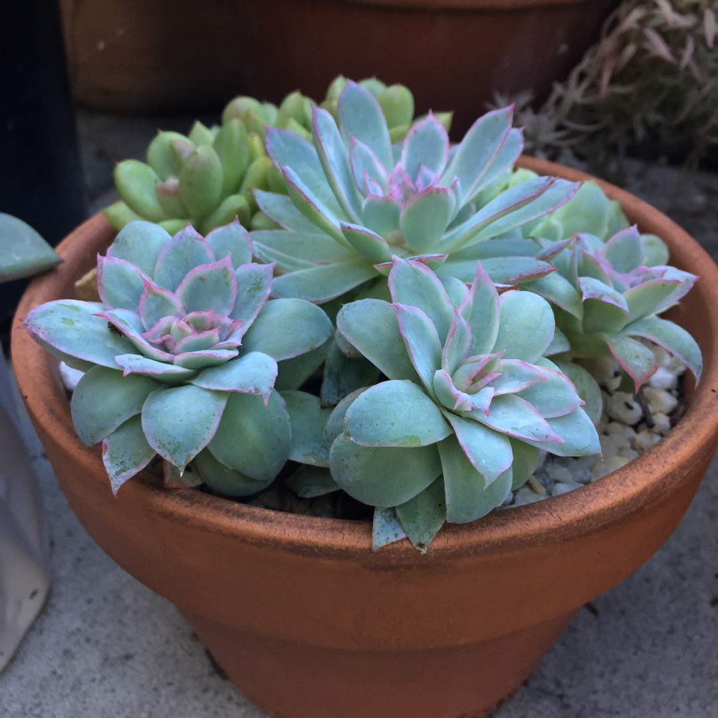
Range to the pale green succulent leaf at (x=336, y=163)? The camera is separated from the pale green succulent leaf at (x=336, y=163) by 348 millimeters.
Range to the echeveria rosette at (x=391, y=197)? The camera is separated from the echeveria rosette at (x=391, y=197) by 332 millimeters.
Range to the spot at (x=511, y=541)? The camera is separated from the spot at (x=511, y=541) by 302 millimeters.
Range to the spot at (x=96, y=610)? The camera is separated from the spot at (x=96, y=610) by 459 millimeters.
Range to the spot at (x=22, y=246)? The camera is separated from the spot at (x=22, y=246) by 388 millimeters.
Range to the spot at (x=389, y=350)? The camera is separated from the spot at (x=389, y=350) by 305 millimeters.
